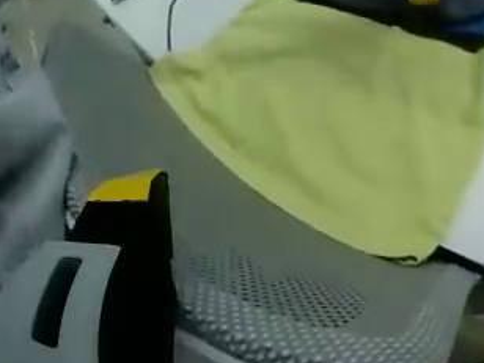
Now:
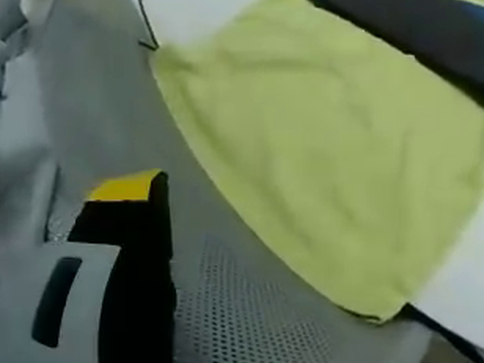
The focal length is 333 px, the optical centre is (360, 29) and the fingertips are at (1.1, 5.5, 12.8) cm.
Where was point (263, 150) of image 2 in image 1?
[271, 129]
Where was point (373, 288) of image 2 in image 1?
[401, 232]
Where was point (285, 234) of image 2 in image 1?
[305, 200]
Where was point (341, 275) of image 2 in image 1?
[367, 226]
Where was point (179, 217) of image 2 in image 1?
[180, 215]
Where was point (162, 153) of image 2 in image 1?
[167, 151]
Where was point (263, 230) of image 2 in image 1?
[282, 200]
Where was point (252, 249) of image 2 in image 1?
[274, 218]
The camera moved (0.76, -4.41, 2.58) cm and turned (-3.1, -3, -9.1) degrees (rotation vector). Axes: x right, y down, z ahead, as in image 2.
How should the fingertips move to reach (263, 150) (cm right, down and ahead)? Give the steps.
Same point in image 1: (271, 129)
Lens distortion: too large to triangulate
Depth ≈ 27.5 cm
Right of the camera ≈ -8.7 cm
Down from the camera ≈ 10.8 cm
Offset = (right, down, depth) - fingertips = (-8.7, 10.8, 27.5) - (1.1, 5.5, 12.8) = (-9.8, 5.3, 14.7) cm
Between the fingers? no
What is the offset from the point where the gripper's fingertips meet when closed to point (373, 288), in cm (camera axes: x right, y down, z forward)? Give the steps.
Same point in image 1: (401, 232)
Lens distortion: too large to triangulate
Depth ≈ 17.8 cm
Right of the camera ≈ 0.9 cm
Down from the camera ≈ 17.8 cm
Offset = (right, down, depth) - fingertips = (0.9, 17.8, 17.8) - (1.1, 5.5, 12.8) = (-0.2, 12.3, 5.0) cm
Between the fingers? no
